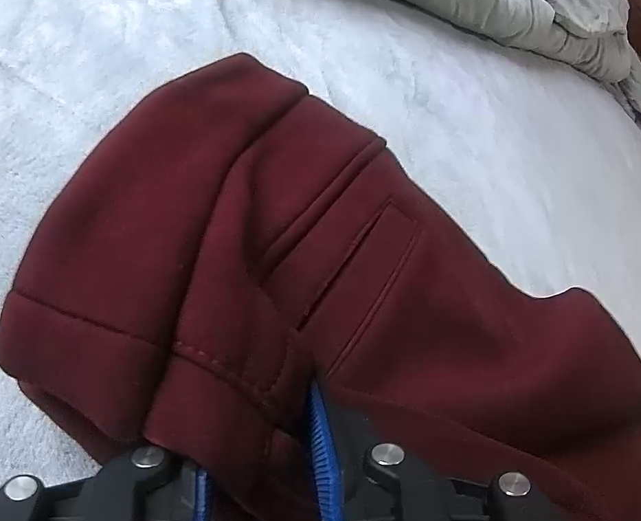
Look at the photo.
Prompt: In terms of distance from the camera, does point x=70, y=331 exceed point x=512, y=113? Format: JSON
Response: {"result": false}

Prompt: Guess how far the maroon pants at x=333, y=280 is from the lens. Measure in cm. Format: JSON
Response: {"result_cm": 16.7}

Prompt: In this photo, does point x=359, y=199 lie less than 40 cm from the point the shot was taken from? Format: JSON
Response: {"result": true}

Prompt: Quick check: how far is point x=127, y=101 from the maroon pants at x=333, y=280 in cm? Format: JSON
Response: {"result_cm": 14.0}

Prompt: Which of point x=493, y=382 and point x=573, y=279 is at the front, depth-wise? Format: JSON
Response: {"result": "point x=493, y=382"}

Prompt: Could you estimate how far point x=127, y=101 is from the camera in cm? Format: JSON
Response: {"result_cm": 19.2}

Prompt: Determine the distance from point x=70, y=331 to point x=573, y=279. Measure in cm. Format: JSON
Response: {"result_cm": 39.3}

